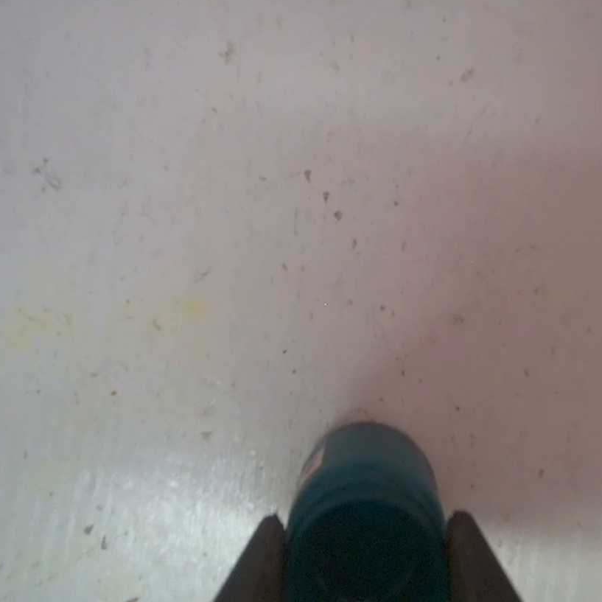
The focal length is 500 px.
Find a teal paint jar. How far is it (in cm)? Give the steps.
Position in the image: (367, 562)
Edges: (287, 546), (444, 546)
Size in the image = 444 − 287 = 157 px
Physical size ≈ 2.8 cm
Depth = focal length × physical size ÷ size in the image = 500 × 2.8 ÷ 157 = 8.9 cm
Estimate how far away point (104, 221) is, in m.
0.118
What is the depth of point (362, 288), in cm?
11.7
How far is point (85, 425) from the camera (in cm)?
12.0
